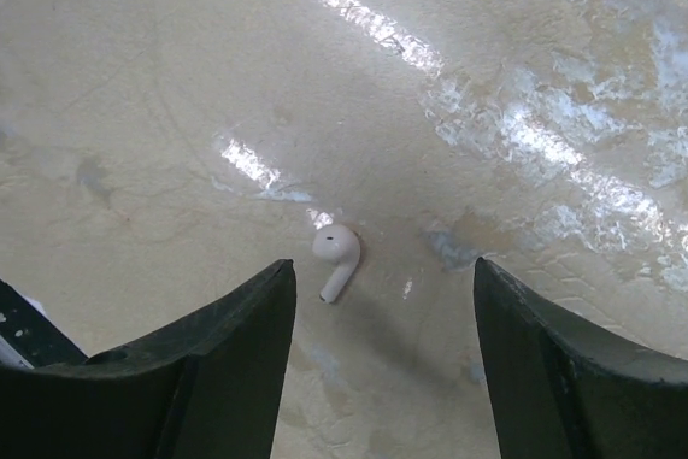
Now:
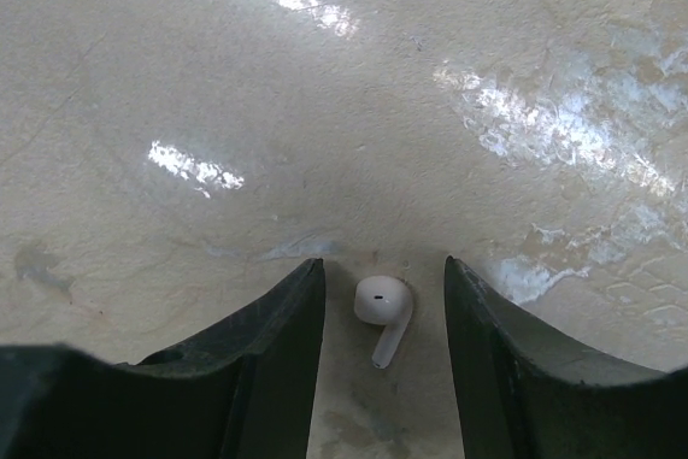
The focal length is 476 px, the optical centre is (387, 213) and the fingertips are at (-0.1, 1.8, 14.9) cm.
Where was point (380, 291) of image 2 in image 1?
[332, 234]
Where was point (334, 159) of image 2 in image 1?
[320, 128]
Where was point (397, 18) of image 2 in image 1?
[386, 25]
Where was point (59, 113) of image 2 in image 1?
[131, 64]
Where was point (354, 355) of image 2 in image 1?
[308, 290]
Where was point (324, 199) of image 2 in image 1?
[308, 158]
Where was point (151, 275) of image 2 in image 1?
[169, 196]
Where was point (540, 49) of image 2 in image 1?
[495, 64]
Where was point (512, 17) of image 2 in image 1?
[476, 36]
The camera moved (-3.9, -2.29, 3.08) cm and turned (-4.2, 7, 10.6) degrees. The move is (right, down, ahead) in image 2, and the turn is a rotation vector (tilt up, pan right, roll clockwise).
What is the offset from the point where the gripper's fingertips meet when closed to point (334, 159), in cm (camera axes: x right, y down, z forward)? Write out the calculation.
Match in image 1: (320, 128)
Lens distortion: small
Without the rotation = (320, 128) rotated by (4.2, -7, -10.6) degrees = (240, 109)
Parallax in x = 240 - 334 = -94 px
Pixels from centre = 240 - 387 = -147 px
Depth = (focal length * move right - pixels from centre * move ahead) / parallax = (476 * (-3.9) - (-147) * 3.08) / (-94) = (-1856.4 - (-452.76)) / (-94) = -1403.64 / (-94) = 14.9 cm
Right of the camera = (x - centre x) * depth / focal length = (334 - 387) * 14.9 / 476 = -1.7 cm
Down from the camera = (y - centre y) * depth / focal length = (159 - 213) * 14.9 / 476 = -1.7 cm
Offset = (right, down, depth) - fingertips = (-1.7, -1.7, 14.9) - (-0.1, 1.8, 14.9) = (-1.6, -3.5, 0.0) cm
Between the fingers? no
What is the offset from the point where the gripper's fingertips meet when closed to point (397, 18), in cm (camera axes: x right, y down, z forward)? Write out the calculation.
Match in image 1: (386, 25)
Lens distortion: small
Without the rotation = (386, 25) rotated by (4.2, -7, -10.6) degrees = (287, -10)
Parallax in x = 287 - 397 = -110 px
Pixels from centre = 287 - 387 = -100 px
Depth = (focal length * move right - pixels from centre * move ahead) / parallax = (476 * (-3.9) - (-100) * 3.08) / (-110) = (-1856.4 - (-308)) / (-110) = -1548.4 / (-110) = 14.1 cm
Right of the camera = (x - centre x) * depth / focal length = (397 - 387) * 14.1 / 476 = 0.3 cm
Down from the camera = (y - centre y) * depth / focal length = (18 - 213) * 14.1 / 476 = -5.8 cm
Offset = (right, down, depth) - fingertips = (0.3, -5.8, 14.1) - (-0.1, 1.8, 14.9) = (0.4, -7.6, -0.8) cm
Between the fingers? no
